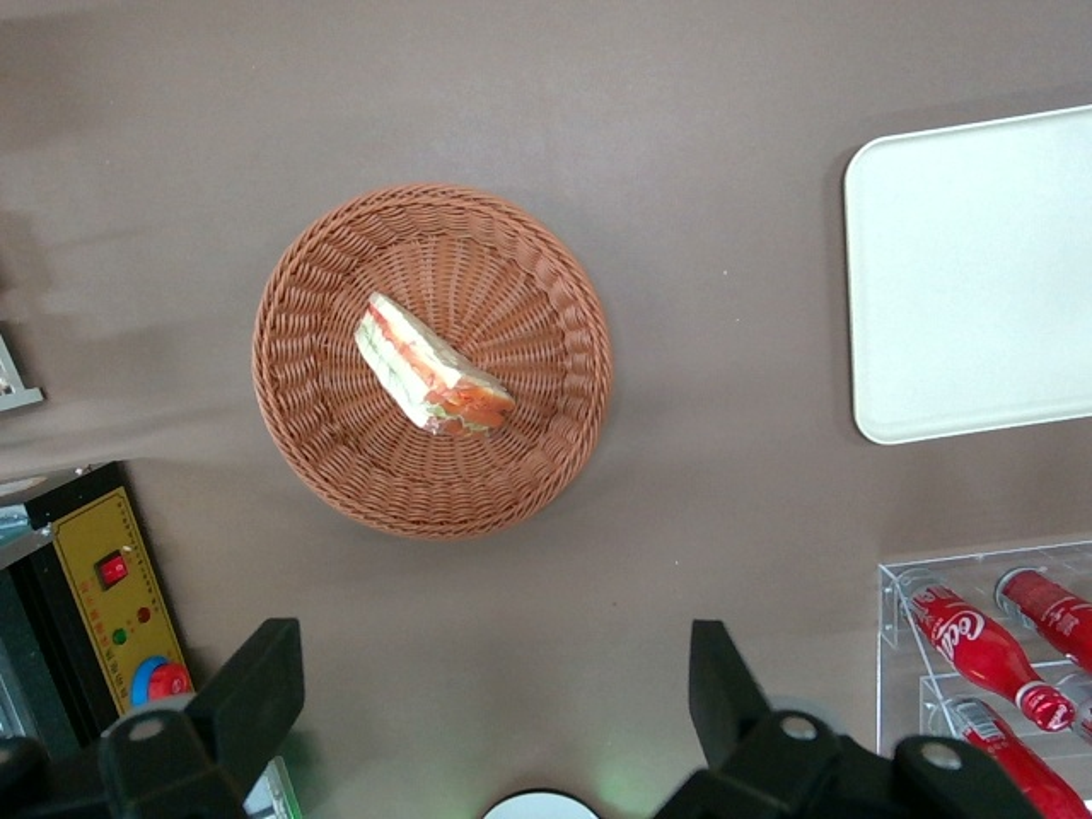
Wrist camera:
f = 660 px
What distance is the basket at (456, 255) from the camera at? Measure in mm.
558 mm
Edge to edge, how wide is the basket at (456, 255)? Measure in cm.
29.0 cm
